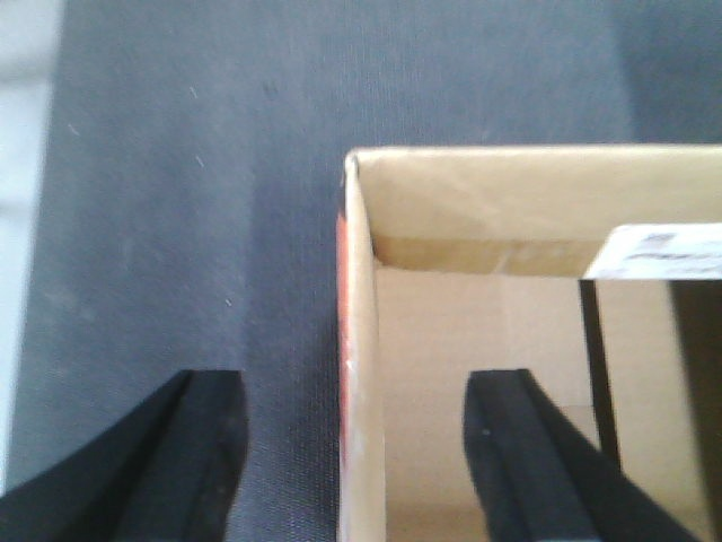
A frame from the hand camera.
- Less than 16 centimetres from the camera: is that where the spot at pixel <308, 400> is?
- No
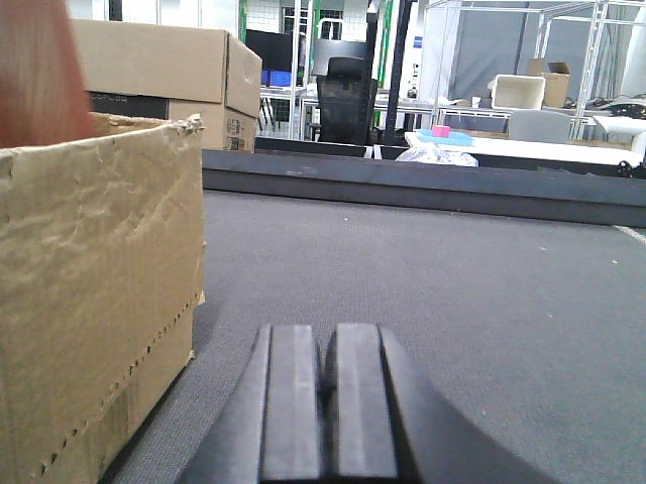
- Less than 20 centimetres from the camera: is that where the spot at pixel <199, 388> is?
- No
